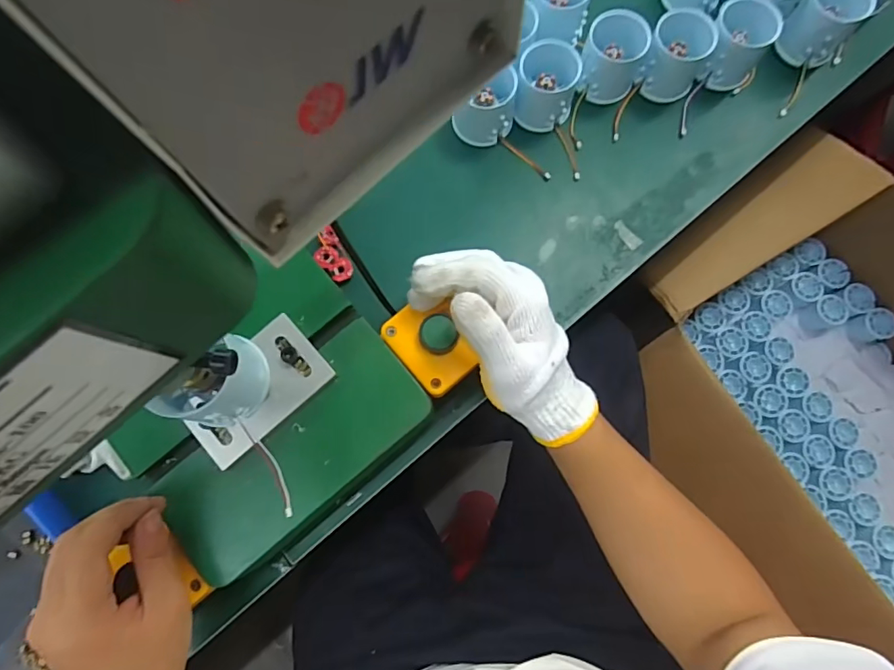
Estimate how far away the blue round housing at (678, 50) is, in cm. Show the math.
Edge pixels: (692, 8), (669, 103)
True size ≈ 8.7 cm
Size in pixels = √((692 − 669)² + (103 − 8)²) = 98 px
Focal length ≈ 500 px
Depth = focal length × true size / size in pixels = 500 × 8.7 / 98 = 44.4 cm
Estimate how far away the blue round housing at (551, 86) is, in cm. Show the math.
Edge pixels: (555, 39), (541, 133)
True size ≈ 8.4 cm
Size in pixels = √((555 − 541)² + (133 − 39)²) = 95 px
Depth = focal length × true size / size in pixels = 500 × 8.4 / 95 = 44.2 cm
